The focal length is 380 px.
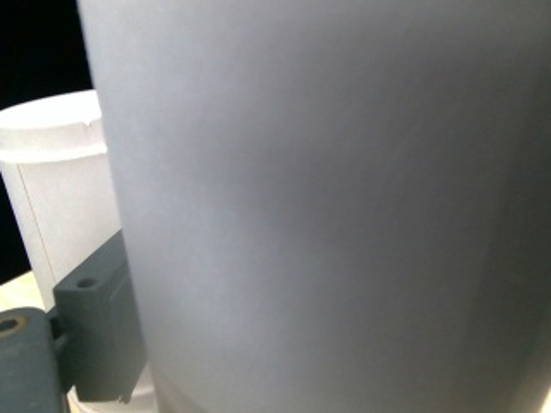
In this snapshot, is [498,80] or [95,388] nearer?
[498,80]

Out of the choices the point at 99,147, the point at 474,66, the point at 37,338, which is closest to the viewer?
the point at 474,66

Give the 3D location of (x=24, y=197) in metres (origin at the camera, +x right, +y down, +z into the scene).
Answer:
(-0.081, -0.003, 0.125)

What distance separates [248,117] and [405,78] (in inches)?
0.68

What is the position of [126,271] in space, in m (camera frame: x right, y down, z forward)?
(-0.029, 0.013, 0.074)

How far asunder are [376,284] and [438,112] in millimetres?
22

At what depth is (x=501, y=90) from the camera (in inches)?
1.44

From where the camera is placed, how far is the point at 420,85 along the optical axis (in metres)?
0.04

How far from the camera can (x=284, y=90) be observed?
0.04m

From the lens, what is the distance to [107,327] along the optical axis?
0.07 meters

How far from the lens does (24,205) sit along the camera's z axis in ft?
0.42

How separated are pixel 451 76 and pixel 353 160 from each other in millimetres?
13

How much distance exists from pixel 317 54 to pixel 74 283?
58mm

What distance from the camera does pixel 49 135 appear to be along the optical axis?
0.385 feet

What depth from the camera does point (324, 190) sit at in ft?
0.14

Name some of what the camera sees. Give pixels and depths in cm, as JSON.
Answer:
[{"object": "white wall", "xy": [379, 207], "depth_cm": 4.3}]

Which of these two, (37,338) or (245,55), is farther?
(37,338)

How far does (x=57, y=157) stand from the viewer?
11.9 cm
